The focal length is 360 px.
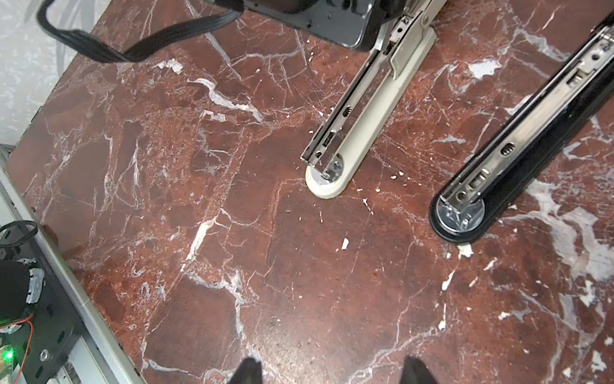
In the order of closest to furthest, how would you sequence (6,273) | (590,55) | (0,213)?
(590,55) < (6,273) < (0,213)

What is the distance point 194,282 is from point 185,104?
182 millimetres

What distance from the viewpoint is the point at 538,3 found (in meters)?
0.246

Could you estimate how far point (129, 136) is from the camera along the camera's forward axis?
425 mm

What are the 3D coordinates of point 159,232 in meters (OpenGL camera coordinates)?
(-0.141, -0.035, -0.358)

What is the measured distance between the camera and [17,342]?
0.392m

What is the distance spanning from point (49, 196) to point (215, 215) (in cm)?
27.2

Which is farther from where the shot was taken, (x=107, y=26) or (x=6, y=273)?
(x=107, y=26)

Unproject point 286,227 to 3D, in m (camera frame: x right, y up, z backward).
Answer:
(-0.016, -0.026, -0.294)

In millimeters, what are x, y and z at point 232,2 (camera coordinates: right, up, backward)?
(-32, 76, -151)

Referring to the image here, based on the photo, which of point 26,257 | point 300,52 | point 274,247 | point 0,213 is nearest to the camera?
point 274,247

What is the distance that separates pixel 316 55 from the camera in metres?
0.330

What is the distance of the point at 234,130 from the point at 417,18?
0.191 metres

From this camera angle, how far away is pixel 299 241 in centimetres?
28.5

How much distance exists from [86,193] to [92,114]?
0.355 feet

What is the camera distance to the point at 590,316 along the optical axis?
190 mm

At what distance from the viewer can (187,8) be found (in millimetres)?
446

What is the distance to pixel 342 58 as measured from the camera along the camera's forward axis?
1.033ft

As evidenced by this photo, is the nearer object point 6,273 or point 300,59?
point 300,59

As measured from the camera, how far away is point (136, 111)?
0.433 metres

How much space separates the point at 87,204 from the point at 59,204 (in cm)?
5.5

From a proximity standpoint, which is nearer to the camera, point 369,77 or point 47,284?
point 369,77

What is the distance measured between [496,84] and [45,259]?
0.484 m
